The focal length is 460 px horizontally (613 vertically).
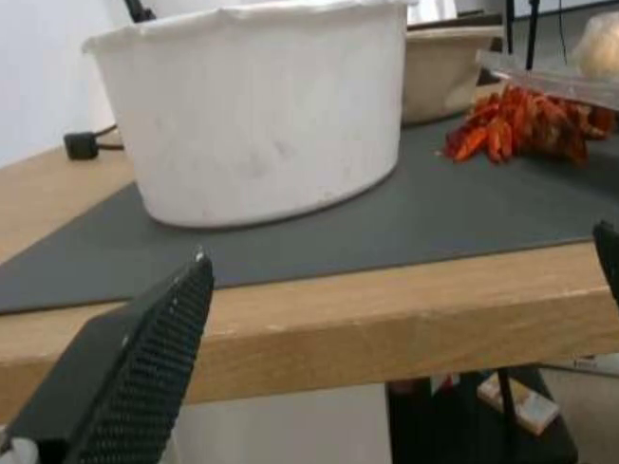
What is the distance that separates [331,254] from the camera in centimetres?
22.1

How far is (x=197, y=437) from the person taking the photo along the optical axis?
103.3cm

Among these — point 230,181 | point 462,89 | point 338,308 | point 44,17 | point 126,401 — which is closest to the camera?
point 126,401

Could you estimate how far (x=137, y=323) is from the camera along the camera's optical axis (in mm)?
90

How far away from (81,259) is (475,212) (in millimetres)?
224

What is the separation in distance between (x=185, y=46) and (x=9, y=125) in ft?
2.78

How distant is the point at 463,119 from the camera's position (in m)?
0.47

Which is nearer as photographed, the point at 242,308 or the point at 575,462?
the point at 242,308

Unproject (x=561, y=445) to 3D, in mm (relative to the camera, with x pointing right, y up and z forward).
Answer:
(598, -381, 1047)

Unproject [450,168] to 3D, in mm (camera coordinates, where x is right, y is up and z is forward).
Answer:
(99, 34, 316)

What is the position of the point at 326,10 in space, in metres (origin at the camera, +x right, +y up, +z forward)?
(0.010, 0.090, 0.249)

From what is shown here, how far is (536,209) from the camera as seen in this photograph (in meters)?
0.22

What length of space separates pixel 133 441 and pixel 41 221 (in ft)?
1.12

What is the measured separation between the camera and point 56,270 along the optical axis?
0.27 meters

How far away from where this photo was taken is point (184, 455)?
104.9 centimetres

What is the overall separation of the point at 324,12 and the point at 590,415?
4.236 feet

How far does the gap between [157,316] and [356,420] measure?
3.101 ft

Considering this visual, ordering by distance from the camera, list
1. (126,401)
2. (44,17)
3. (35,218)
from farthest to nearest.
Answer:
(44,17)
(35,218)
(126,401)

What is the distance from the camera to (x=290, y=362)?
0.17 m

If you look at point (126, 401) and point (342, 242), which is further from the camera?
point (342, 242)

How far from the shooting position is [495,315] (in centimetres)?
15.6

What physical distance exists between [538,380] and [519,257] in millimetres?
1222

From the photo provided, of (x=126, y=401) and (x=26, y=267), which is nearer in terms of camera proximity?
(x=126, y=401)
